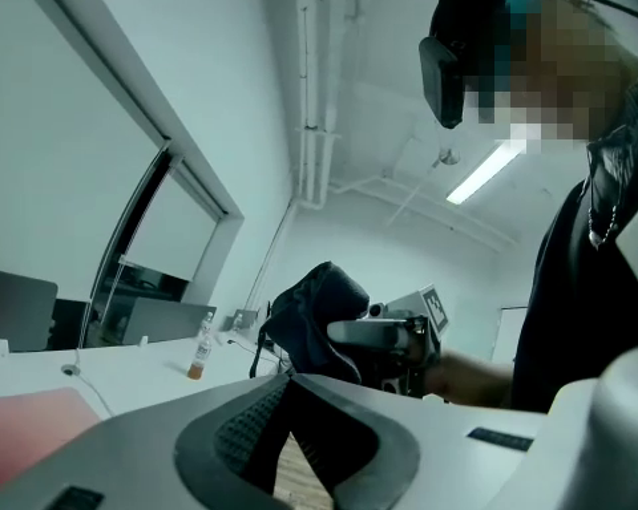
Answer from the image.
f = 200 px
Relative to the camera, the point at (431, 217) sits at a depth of 2.55 m.
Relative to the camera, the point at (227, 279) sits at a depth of 1.31 m.
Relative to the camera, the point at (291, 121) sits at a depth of 1.46 m.
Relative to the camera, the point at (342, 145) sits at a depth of 2.15 m.
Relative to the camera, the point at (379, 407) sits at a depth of 0.06 m.
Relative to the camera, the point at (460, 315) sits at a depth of 2.31 m.
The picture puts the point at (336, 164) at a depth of 2.42 m.
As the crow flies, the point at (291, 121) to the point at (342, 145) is 0.84 m.
